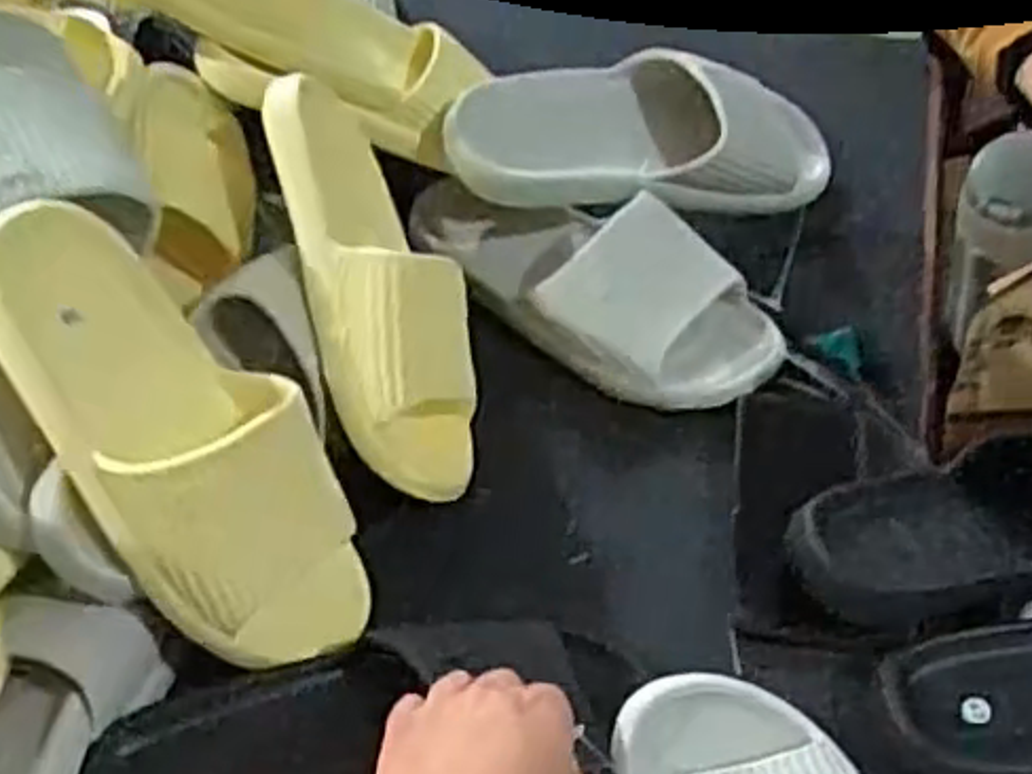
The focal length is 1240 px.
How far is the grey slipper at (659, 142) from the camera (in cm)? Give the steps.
Opposite edges: (441, 132), (826, 142)
Physical size across the line of sight ≈ 25.5 cm
Size in the image = √((826 - 441)² + (142 - 132)²) = 385 px
Distance = focal length × physical size / size in the image = 1240 × 25.5 / 385 = 82.1 cm
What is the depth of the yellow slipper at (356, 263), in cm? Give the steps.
Opposite edges: (326, 87), (428, 500)
Physical size across the line of sight ≈ 24.6 cm
Size in the image = √((428 - 326)² + (500 - 87)²) = 425 px
Distance = focal length × physical size / size in the image = 1240 × 24.6 / 425 = 71.8 cm
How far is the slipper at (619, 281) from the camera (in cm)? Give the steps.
Opposite edges: (442, 179), (723, 407)
Physical size across the line of sight ≈ 23.0 cm
Size in the image = √((723 - 442)² + (407 - 179)²) = 362 px
Distance = focal length × physical size / size in the image = 1240 × 23.0 / 362 = 78.8 cm
